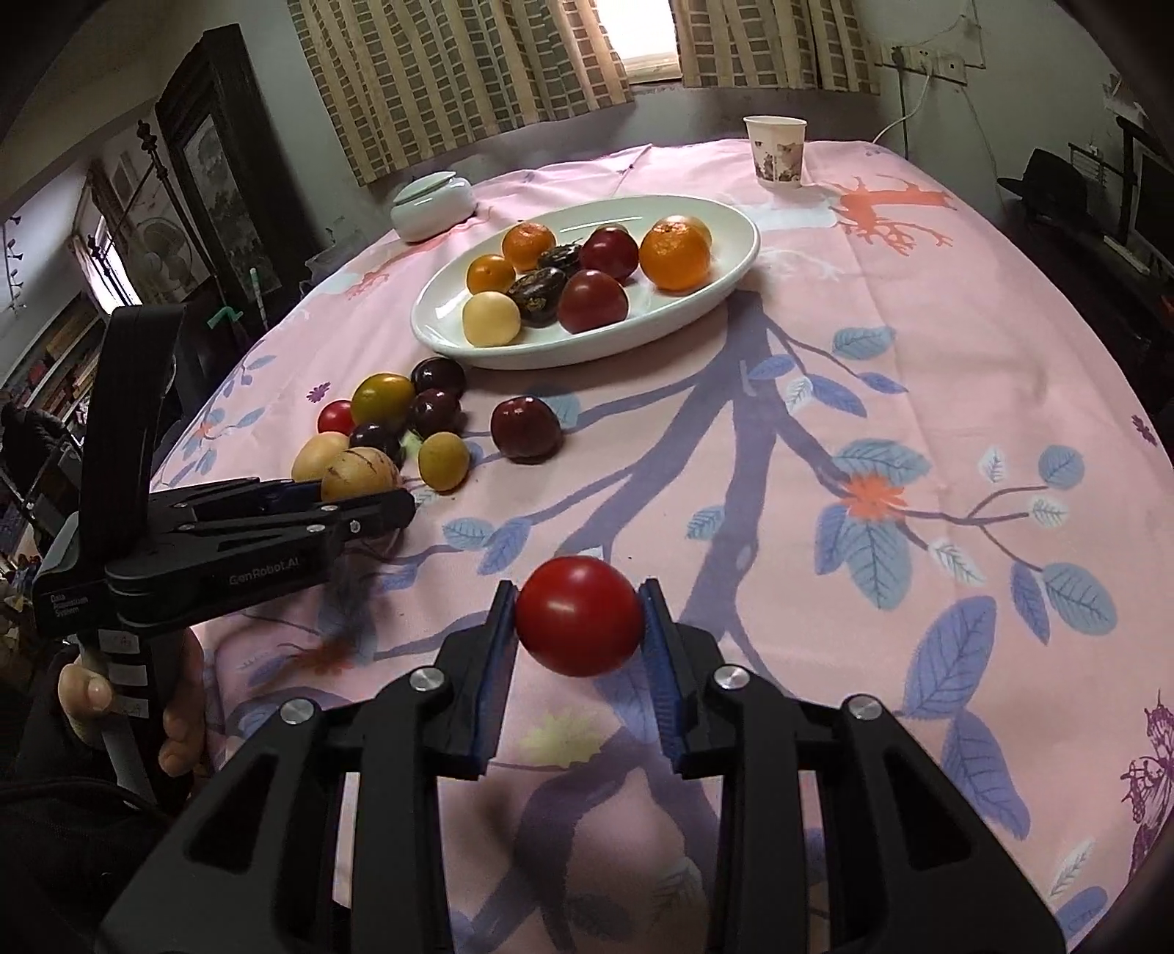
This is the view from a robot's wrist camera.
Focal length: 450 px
Where is the paper cup located with respect to the camera? Answer as x, y, z in cm, with axes x right, y down, z forward. (20.7, -36.3, 34.2)
